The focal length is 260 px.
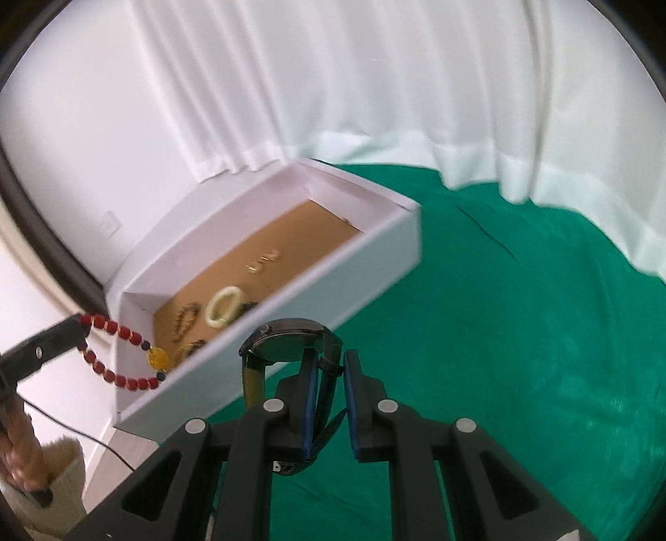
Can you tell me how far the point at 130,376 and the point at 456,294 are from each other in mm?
481

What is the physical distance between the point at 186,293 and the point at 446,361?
47.3cm

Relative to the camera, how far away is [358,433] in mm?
67

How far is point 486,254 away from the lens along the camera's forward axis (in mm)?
325

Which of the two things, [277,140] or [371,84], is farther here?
[277,140]

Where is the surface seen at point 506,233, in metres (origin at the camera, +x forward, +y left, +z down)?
(0.334, -0.283, -0.082)

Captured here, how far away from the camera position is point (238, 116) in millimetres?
647

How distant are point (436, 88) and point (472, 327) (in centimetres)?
39.7

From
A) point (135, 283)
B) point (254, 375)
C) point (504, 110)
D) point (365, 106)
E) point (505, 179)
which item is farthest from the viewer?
point (365, 106)

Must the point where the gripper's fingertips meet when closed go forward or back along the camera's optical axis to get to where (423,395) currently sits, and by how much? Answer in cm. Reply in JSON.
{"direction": "forward", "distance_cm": 11.1}

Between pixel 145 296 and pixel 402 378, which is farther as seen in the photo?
pixel 145 296

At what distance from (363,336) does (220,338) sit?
0.547 feet

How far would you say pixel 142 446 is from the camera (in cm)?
25.4

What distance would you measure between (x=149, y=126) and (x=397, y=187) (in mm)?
965

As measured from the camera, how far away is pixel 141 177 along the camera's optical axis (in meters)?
0.726

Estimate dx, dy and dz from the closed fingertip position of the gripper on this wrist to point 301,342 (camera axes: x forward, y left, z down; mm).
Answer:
(-12, 14, -9)

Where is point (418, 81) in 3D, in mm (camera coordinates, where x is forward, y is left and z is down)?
(339, -163, -376)

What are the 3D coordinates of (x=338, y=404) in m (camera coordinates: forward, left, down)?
(0.258, -0.009, 0.131)

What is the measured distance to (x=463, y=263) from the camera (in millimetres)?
329

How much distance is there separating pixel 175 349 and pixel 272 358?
35.5 cm

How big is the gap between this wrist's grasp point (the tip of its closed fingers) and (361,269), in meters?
0.174

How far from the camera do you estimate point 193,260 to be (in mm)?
462

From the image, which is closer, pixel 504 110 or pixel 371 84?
pixel 504 110

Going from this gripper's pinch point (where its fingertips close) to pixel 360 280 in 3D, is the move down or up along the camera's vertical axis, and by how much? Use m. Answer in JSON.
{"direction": "up", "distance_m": 0.042}

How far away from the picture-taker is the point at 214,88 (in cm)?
55.7

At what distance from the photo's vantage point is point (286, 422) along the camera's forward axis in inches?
2.77

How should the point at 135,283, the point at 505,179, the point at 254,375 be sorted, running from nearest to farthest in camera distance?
the point at 254,375 → the point at 505,179 → the point at 135,283
